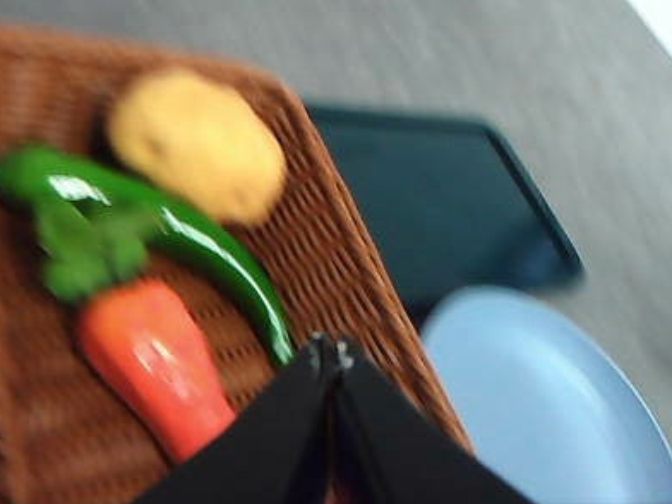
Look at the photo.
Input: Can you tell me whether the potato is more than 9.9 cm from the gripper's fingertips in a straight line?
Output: yes
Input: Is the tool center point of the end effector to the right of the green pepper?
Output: yes
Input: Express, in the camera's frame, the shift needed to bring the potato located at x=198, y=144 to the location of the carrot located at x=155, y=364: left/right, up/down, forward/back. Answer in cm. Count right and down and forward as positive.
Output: [-0.7, 8.7, -5.4]
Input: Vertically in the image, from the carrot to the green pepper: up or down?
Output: up
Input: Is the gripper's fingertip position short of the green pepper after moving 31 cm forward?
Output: no
